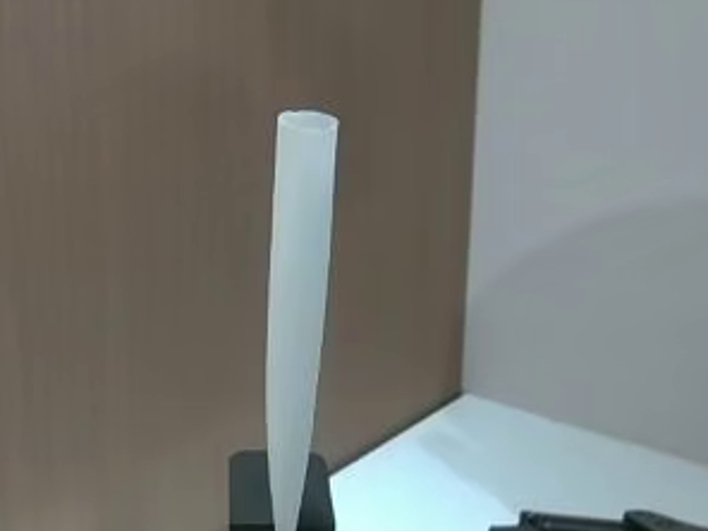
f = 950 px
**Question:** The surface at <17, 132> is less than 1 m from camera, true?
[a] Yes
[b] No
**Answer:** [a] Yes

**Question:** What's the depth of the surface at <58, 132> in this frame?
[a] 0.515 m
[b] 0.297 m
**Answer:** [a] 0.515 m

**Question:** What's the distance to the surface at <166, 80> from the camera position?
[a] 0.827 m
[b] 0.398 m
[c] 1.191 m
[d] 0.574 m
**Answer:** [d] 0.574 m

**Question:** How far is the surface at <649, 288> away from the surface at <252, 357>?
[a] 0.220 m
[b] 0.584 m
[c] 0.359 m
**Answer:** [c] 0.359 m

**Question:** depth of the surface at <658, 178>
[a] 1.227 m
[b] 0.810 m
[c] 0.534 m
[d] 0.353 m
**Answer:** [b] 0.810 m

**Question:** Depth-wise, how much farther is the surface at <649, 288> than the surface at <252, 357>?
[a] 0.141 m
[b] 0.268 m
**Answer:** [a] 0.141 m

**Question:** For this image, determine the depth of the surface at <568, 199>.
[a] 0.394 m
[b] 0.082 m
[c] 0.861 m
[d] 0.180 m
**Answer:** [c] 0.861 m

